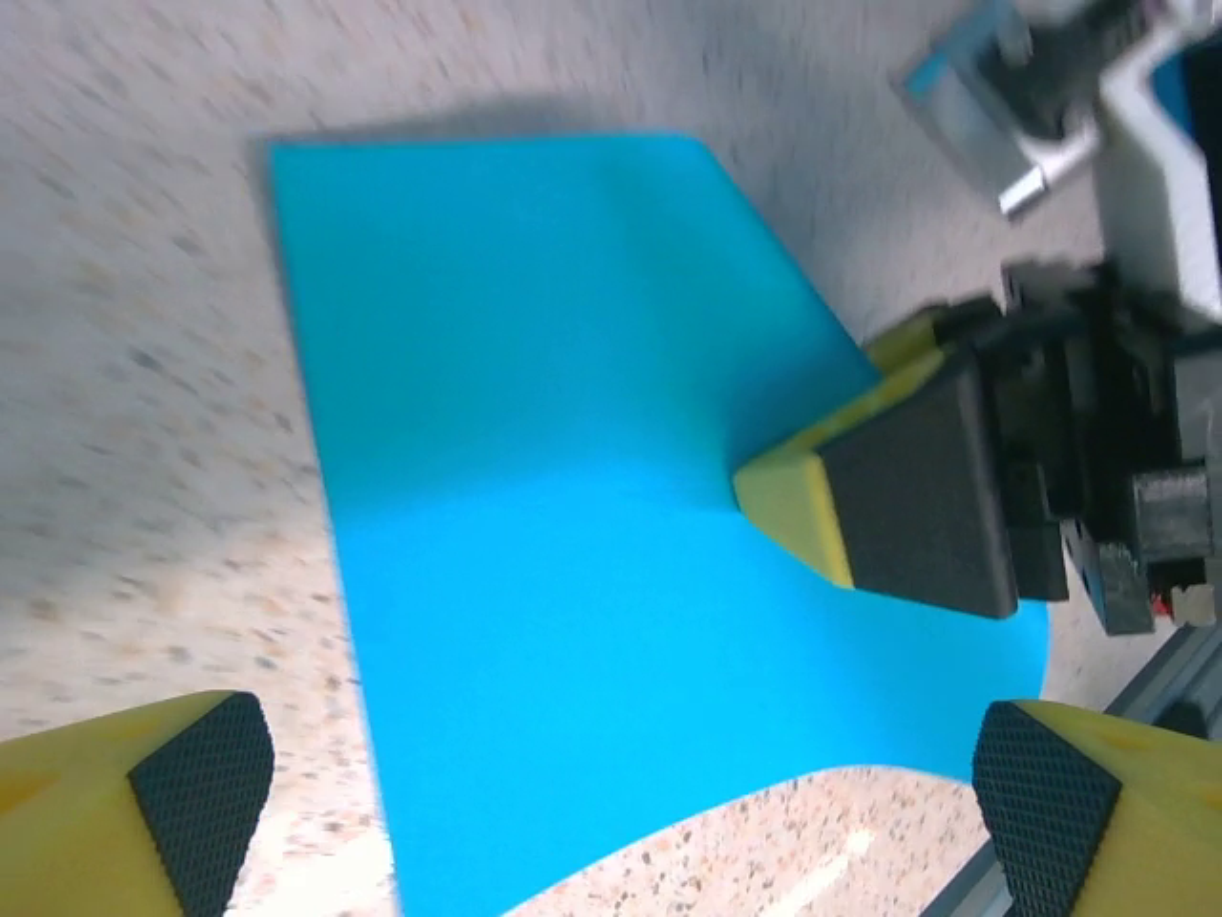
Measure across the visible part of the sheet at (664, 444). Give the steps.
True size ~ 19.9 cm
Edge pixels: (606, 135), (731, 798)
Apparent size = sqrt((731 - 606)**2 + (798 - 135)**2) = 675 px
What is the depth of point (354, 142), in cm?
17.9
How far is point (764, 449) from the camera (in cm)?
20.3
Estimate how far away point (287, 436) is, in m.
0.17
